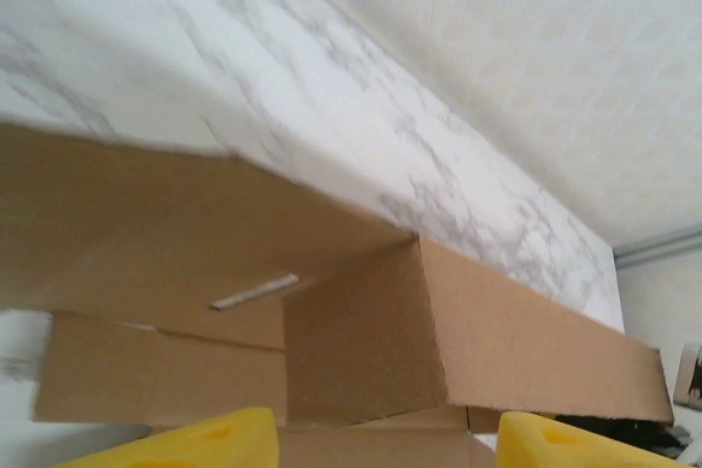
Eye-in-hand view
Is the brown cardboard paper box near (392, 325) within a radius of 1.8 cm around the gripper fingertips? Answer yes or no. no
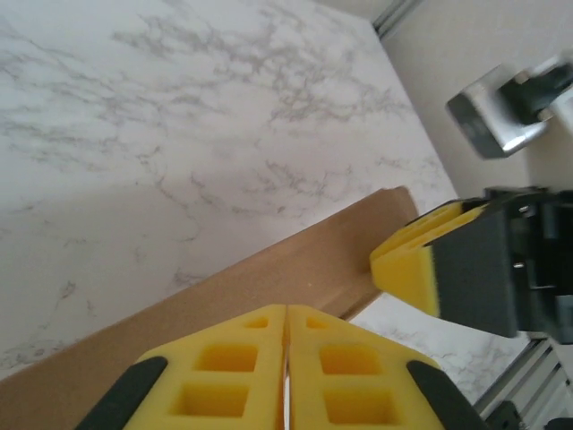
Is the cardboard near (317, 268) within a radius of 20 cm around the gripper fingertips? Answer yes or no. yes
